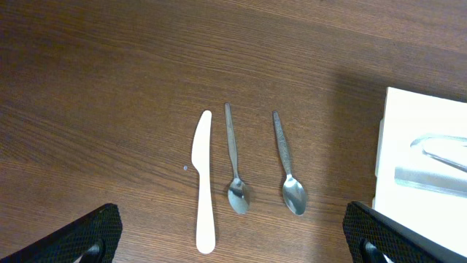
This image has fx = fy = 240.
After an up-down flip of the picture, where would the steel spoon located at (x=294, y=193) sit relative to the white knife located at (x=200, y=150): left or right? -> right
If a crop box centered on the white knife located at (x=200, y=150) were slid until it was centered on the steel spoon located at (x=294, y=193), would it slide left or right? -> right
